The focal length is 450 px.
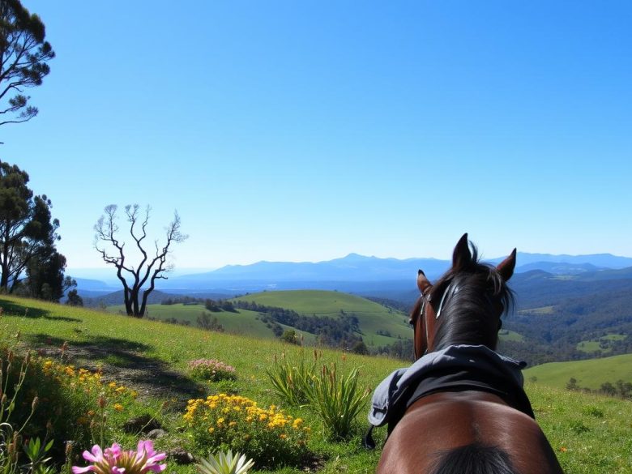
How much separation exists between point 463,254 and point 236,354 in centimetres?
1153

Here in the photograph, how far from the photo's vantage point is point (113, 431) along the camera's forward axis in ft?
16.4

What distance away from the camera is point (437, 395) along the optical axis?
7.98 feet

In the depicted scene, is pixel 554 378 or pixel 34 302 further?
pixel 554 378

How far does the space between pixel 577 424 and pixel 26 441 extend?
8.93 metres

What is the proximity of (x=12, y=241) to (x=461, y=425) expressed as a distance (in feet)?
144

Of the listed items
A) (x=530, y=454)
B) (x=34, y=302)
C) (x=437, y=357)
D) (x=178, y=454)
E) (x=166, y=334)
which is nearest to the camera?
(x=530, y=454)

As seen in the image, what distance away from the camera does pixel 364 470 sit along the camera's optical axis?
16.7 ft

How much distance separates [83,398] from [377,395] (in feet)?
12.3

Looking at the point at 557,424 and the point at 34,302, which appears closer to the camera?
the point at 557,424

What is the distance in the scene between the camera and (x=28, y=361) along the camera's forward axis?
15.4ft

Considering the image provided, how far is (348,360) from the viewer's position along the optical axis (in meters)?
15.9

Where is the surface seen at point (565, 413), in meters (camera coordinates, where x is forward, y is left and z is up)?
(10.30, -5.80, -4.11)

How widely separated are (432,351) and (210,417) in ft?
11.0

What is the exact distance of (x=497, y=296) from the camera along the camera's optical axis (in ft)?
9.89

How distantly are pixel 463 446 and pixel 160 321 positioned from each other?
79.5ft

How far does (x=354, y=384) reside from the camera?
644 cm

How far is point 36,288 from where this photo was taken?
45.0m

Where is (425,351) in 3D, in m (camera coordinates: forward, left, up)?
(3.54, -0.87, -0.90)

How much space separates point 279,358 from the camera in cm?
1298

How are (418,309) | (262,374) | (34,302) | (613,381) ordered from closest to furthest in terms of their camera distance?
(418,309)
(262,374)
(34,302)
(613,381)

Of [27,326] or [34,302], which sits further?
[34,302]

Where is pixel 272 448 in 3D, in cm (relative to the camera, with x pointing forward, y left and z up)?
(519, 48, -241)
